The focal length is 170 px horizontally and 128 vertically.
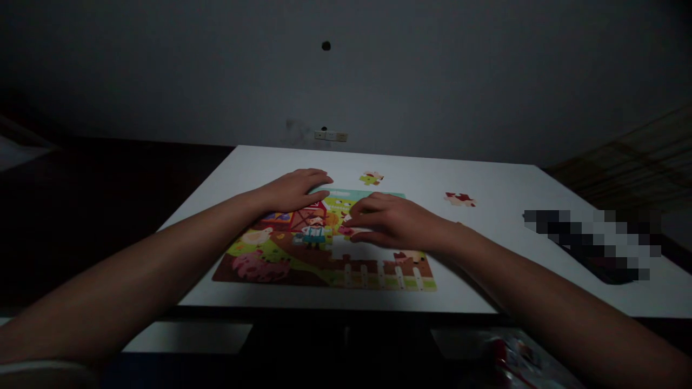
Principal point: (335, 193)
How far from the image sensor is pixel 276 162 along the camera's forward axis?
0.402m

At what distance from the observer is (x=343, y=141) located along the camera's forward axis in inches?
51.30

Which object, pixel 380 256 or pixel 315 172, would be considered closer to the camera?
pixel 380 256

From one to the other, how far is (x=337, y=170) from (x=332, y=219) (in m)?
0.174

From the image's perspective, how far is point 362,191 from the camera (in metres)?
0.370

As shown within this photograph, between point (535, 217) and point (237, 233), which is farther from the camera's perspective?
point (535, 217)

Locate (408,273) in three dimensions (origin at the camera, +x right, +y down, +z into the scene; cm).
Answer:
(10.9, 15.9, 24.9)

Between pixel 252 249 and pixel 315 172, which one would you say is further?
pixel 315 172

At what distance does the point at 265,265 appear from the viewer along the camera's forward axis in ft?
0.795

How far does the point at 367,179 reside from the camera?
399 mm

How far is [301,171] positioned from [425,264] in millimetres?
310

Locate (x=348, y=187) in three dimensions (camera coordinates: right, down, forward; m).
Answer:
(0.030, -0.014, 0.376)

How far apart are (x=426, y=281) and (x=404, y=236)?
99 millimetres

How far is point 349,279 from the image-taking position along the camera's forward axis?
0.236 metres

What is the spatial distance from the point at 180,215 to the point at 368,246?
12.84 inches

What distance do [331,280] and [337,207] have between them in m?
0.156

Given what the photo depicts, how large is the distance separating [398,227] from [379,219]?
0.095 ft

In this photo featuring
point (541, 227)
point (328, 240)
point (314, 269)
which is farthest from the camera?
point (541, 227)

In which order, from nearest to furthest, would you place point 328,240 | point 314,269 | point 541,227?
point 314,269, point 328,240, point 541,227

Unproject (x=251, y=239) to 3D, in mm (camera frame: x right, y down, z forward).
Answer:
(-137, 101, 271)

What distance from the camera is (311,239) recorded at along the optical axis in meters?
0.277

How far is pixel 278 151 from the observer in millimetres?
447

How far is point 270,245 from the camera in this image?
0.265 metres
